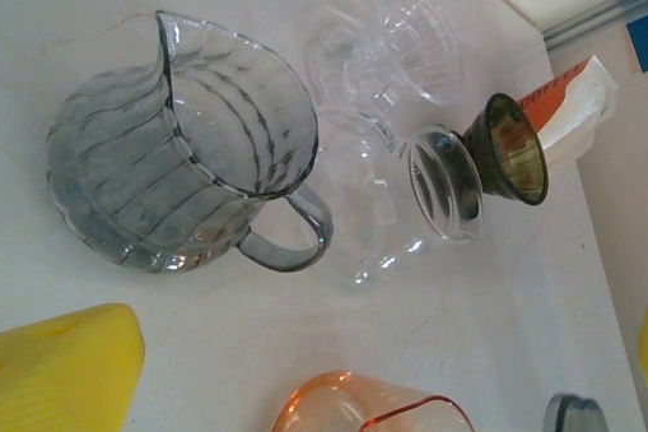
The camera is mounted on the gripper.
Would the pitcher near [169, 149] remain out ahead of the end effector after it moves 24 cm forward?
No.
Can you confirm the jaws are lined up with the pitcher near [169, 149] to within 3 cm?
No.
